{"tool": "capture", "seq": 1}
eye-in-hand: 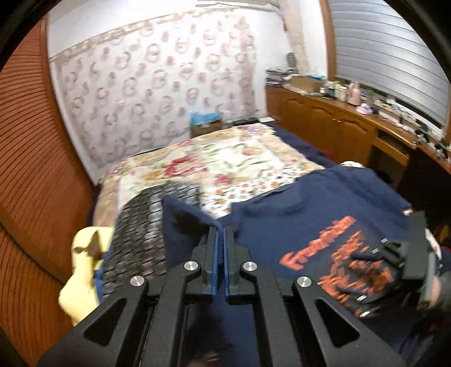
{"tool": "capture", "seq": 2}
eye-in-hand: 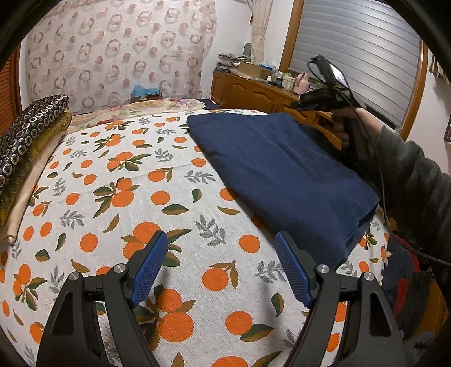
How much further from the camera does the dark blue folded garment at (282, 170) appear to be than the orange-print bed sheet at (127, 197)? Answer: Around 7.5 cm
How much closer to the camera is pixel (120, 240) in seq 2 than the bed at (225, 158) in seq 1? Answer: 91.1 cm
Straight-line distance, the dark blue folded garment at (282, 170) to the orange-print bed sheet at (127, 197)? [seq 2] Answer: Around 21.6 cm
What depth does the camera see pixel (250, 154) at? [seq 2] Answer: Around 26.6 cm
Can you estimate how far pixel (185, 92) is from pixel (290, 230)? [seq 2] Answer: Around 223.5 cm
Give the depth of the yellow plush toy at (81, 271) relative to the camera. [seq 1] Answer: Around 31.0 cm
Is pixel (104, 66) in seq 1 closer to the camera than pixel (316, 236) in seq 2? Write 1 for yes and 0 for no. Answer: 0
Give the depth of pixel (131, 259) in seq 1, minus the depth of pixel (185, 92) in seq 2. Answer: -171.2 cm
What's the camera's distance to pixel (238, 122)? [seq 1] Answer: Around 201.1 cm
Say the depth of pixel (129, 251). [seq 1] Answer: Around 22.9 cm
